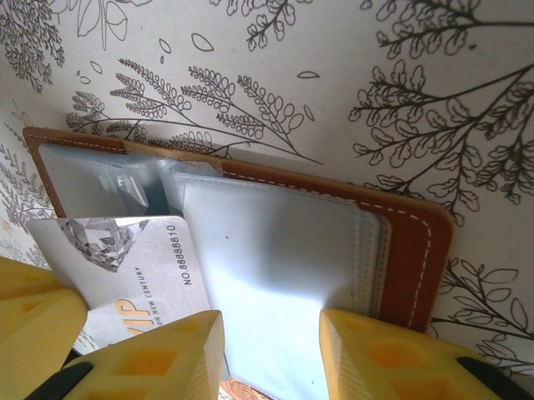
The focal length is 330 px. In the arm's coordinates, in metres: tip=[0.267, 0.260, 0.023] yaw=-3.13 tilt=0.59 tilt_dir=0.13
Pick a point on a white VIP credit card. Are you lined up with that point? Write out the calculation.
White VIP credit card: pixel (132, 267)
Going straight down, the gripper lands at: (285, 309)
Offset right in the image: about -0.050 m
Offset up in the image: about 0.006 m
Image right, in the arm's axes = (cos(yaw), sin(yaw)) = (cos(-3.13), sin(-3.13)) = (-1.000, -0.012)
Image up, in the arm's axes = (-sin(yaw), cos(yaw)) = (0.012, -1.000)
Move = offset right * image right + offset up * image up = -0.050 * (-1.000, -0.012) + 0.006 * (0.012, -1.000) = (0.050, -0.005) m
New position = tip + move = (0.267, 0.260) + (0.050, -0.005) = (0.317, 0.255) m
Length of the move = sqrt(0.050^2 + (-0.005)^2) = 0.050 m
Lined up (within 0.02 m)? 0.050 >= 0.02, so no
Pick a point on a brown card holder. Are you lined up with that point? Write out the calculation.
Brown card holder: pixel (421, 224)
Going straight down, the gripper lands at: (285, 309)
Offset right in the image: about 0.030 m
Offset up in the image: about 0.039 m
Image right, in the arm's axes = (cos(yaw), sin(yaw)) = (cos(-3.13), sin(-3.13)) = (-1.000, -0.012)
Image up, in the arm's axes = (-sin(yaw), cos(yaw)) = (0.012, -1.000)
Move = offset right * image right + offset up * image up = 0.030 * (-1.000, -0.012) + 0.039 * (0.012, -1.000) = (-0.030, -0.039) m
New position = tip + move = (0.267, 0.260) + (-0.030, -0.039) = (0.237, 0.221) m
Length of the move = sqrt((-0.030)^2 + (-0.039)^2) = 0.049 m
Lined up (within 0.02 m)? 0.049 >= 0.02, so no
